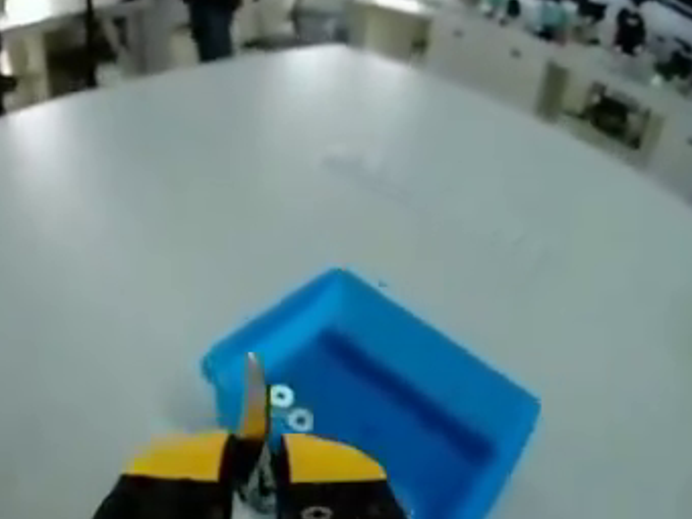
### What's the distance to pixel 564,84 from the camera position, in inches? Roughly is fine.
100 inches

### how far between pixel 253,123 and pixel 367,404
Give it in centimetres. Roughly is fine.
46 centimetres

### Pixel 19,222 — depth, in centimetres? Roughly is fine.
34 centimetres

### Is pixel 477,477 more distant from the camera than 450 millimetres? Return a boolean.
False

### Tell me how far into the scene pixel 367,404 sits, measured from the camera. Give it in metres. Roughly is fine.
0.28 metres

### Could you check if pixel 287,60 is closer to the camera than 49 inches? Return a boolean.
True

